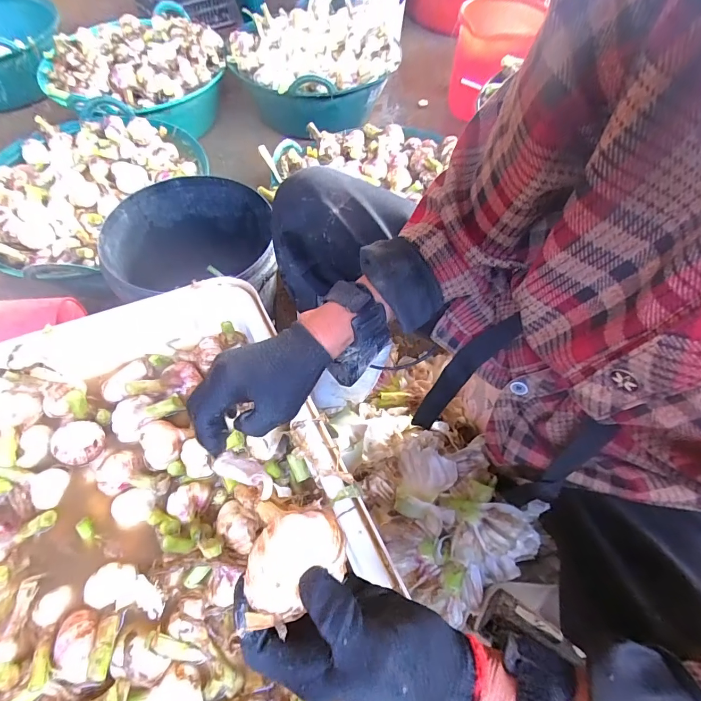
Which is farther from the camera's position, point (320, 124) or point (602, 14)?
point (320, 124)

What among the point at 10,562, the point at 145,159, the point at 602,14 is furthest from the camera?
the point at 145,159

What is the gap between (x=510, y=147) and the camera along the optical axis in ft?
0.804

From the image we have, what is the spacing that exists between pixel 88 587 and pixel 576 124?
1.826 feet

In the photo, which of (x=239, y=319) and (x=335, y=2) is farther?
(x=335, y=2)

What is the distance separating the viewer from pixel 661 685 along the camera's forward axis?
19.4 cm

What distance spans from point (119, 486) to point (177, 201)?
0.530m

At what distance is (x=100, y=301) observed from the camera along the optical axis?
0.971 m

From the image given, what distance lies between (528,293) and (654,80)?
13.0cm

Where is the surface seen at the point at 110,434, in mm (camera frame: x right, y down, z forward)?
(-301, 105, 446)

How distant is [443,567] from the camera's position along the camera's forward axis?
19.82 inches

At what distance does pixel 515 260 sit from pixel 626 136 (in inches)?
5.50

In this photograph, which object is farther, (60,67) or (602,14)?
(60,67)

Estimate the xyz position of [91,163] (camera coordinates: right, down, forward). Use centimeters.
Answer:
(-63.3, -45.3, 88.9)

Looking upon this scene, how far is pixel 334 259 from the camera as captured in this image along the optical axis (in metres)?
0.463

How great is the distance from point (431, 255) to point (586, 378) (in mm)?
156

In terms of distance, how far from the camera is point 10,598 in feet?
1.188

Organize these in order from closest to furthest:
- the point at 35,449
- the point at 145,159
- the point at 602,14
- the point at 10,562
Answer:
the point at 602,14, the point at 10,562, the point at 35,449, the point at 145,159

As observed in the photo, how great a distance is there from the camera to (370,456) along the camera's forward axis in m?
0.566

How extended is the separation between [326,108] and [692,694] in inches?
52.57

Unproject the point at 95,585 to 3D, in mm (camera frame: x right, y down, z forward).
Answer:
(-266, 245, 364)

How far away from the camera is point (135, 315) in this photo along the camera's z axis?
1.526 feet

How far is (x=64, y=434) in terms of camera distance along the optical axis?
0.413 metres
